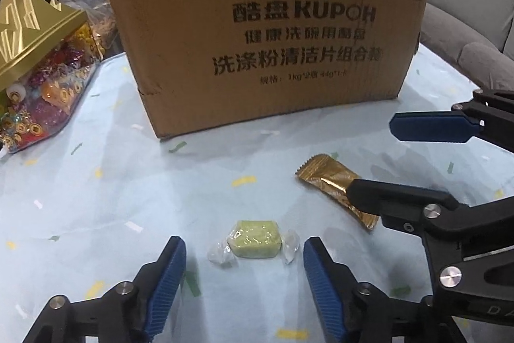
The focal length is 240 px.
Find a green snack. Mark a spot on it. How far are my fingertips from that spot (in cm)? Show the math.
Where the fingertips would meet: at (243, 242), depth: about 13.1 cm
Green snack: at (252, 239), depth: about 12.3 cm
Forward = object depth - fingertip depth = 12.3 - 13.1 = -0.8 cm
Right of the fingertips: about 0.4 cm
Down from the fingertips: about -0.3 cm
Distance = sqrt(forward^2 + right^2 + down^2) = sqrt((-0.8)^2 + 0.4^2 + (-0.3)^2) = 0.9 cm
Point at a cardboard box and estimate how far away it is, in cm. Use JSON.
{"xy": [243, 18], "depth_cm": 12.2}
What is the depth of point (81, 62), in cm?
25.7
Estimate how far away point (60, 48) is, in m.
0.198
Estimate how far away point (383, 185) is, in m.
0.093
